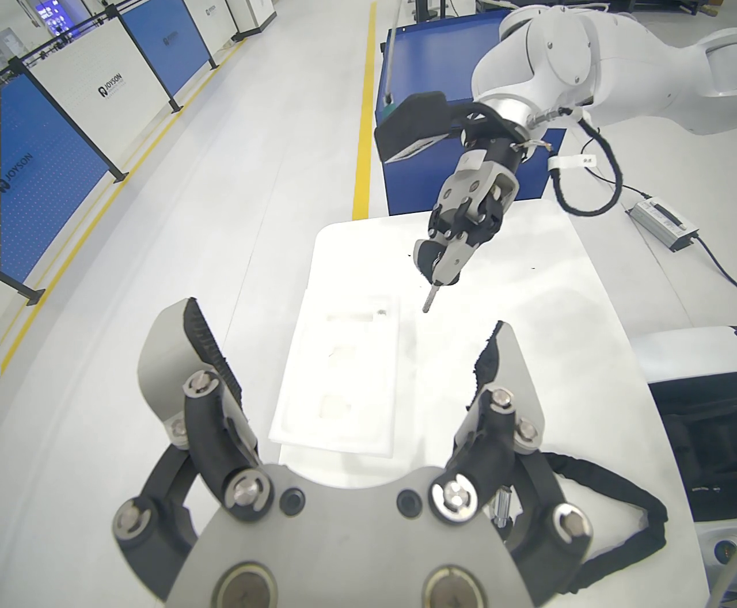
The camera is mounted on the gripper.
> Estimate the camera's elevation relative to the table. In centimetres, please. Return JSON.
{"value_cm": 48.9}
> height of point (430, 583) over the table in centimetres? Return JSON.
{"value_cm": 41.8}
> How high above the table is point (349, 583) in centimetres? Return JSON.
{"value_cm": 42.2}
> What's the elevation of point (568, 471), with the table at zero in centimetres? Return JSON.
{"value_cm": 1.6}
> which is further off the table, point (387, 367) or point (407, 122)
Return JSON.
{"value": "point (407, 122)"}
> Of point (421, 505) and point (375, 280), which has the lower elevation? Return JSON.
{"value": "point (375, 280)"}
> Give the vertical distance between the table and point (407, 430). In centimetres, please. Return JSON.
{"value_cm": 0.0}
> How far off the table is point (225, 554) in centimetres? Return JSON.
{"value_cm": 42.6}
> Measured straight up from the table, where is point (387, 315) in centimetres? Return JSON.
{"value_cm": 3.1}
